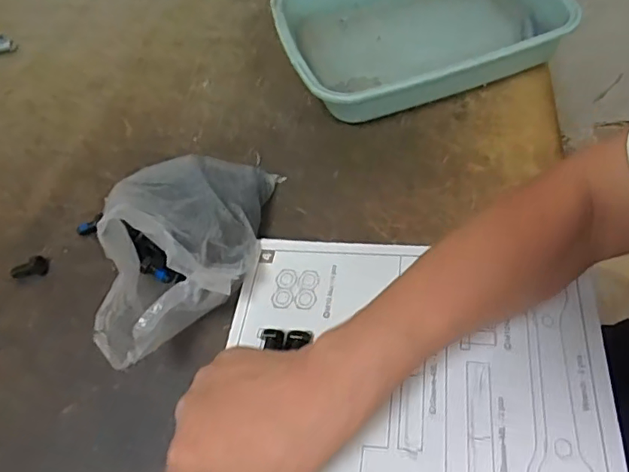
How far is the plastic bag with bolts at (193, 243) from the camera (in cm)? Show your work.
Endpoints: (154, 164), (154, 352)
Physical span ≈ 14.4 cm
Span in pixels = 352 - 164 = 188 px
Focal length ≈ 520 px
Distance from the camera = focal length * physical span / span in pixels = 520 * 14.4 / 188 = 39.8 cm
